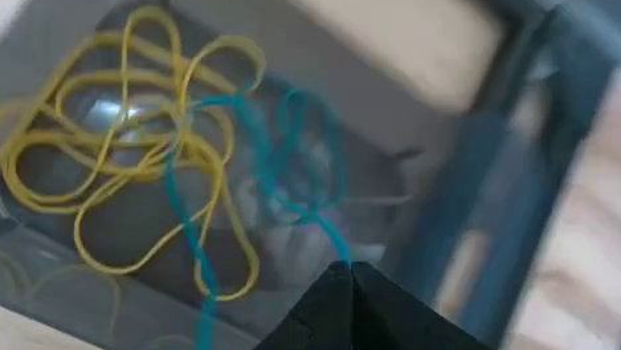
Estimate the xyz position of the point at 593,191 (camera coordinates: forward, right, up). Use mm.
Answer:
(301, 199, -12)

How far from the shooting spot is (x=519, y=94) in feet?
0.878

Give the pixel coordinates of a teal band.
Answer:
(280, 161)

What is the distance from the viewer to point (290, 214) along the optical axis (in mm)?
226

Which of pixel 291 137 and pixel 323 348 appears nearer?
pixel 323 348

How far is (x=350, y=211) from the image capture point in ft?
0.780

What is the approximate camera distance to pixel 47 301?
183 millimetres

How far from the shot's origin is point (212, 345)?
20.5 centimetres

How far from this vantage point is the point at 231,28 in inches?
8.87

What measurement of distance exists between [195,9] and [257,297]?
147 millimetres

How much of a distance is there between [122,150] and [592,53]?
0.956 ft

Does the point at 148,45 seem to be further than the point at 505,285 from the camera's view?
No

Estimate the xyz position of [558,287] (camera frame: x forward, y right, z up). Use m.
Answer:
(0.282, 0.165, -0.075)

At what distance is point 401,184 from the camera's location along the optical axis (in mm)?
251

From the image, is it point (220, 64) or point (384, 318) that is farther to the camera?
point (220, 64)

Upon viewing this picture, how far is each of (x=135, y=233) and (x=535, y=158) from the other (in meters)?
0.241

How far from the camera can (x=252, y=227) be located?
0.218 m

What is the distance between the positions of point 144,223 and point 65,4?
0.346 ft
